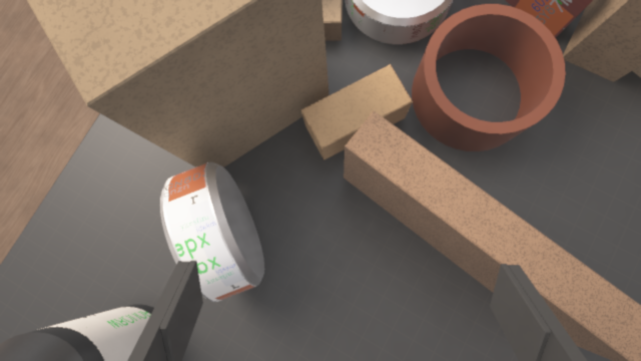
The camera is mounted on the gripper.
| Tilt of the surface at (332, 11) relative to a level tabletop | 0 degrees |
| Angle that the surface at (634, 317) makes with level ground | 0 degrees |
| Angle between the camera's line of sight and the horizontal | 80 degrees |
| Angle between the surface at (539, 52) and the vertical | 0 degrees |
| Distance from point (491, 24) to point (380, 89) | 4 inches |
